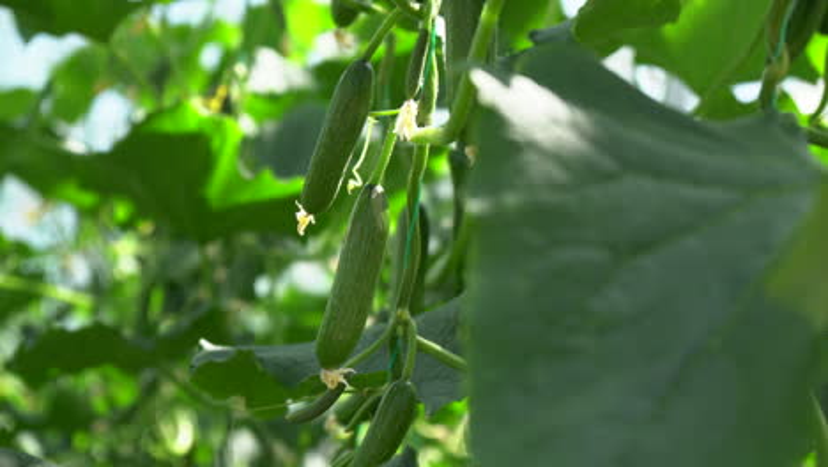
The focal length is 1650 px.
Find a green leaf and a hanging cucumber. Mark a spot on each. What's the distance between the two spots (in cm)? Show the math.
Green leaf: pixel (299, 370), depth ~ 121.9 cm
Hanging cucumber: pixel (354, 280), depth ~ 103.4 cm
Gap in the image plane ~ 8.6 cm
Depth gap = 121.9 - 103.4 = 18.5 cm
Straight-line distance = sqrt(gap in the image plane**2 + depth gap**2) = sqrt(8.6**2 + 18.5**2) = 20.4 cm
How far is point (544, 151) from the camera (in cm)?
79.7
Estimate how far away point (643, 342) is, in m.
0.769
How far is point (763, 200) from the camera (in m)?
0.798
